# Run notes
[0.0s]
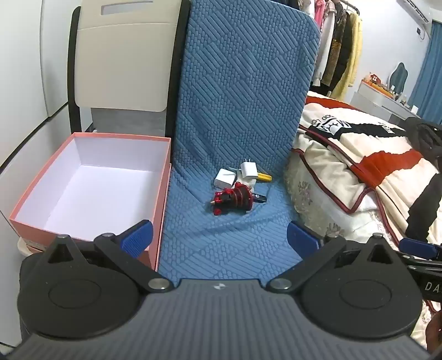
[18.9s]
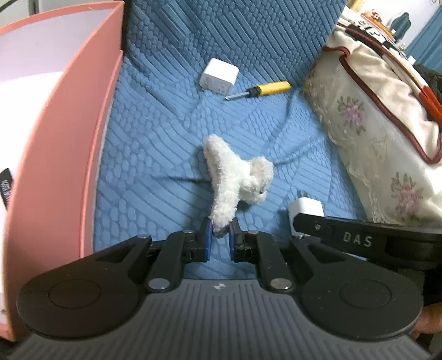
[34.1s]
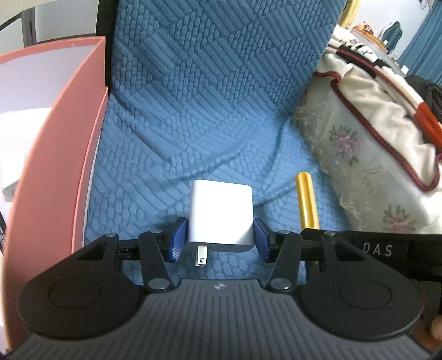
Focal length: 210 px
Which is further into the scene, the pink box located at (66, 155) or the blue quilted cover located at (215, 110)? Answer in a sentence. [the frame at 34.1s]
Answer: Checking the pink box located at (66, 155) against the blue quilted cover located at (215, 110), the farther from the camera turns out to be the blue quilted cover.
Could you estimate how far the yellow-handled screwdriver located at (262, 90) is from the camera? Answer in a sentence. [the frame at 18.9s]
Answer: The range from the camera to the yellow-handled screwdriver located at (262, 90) is 0.340 m.
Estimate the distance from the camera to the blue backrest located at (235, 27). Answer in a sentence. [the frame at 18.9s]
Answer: The blue backrest located at (235, 27) is at a depth of 0.287 m.
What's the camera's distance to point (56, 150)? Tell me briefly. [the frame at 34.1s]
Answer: Point (56, 150) is at a depth of 0.120 m.
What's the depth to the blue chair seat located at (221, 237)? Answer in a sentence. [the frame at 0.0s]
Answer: The camera is separated from the blue chair seat located at (221, 237) by 0.475 m.
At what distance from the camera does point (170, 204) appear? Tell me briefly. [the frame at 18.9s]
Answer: Along the camera's viewing axis, point (170, 204) is 0.211 m out.
